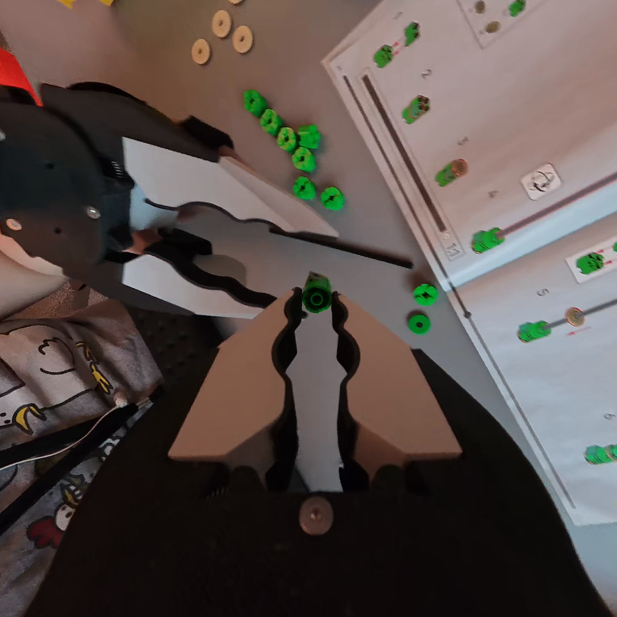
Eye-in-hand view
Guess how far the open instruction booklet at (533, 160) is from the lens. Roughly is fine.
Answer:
Around 17cm.
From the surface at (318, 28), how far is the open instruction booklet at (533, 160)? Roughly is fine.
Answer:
approx 18cm
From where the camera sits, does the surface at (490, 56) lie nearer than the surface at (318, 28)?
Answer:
yes
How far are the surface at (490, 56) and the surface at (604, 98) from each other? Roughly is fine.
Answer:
Best guess: 7cm.
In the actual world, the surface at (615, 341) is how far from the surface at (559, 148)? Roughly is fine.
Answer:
Close to 12cm.
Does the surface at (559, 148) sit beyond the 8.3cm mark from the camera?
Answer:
yes
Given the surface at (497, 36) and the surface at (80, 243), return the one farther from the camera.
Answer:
The surface at (497, 36) is farther.
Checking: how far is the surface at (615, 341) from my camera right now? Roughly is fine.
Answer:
The surface at (615, 341) sits about 17cm away.
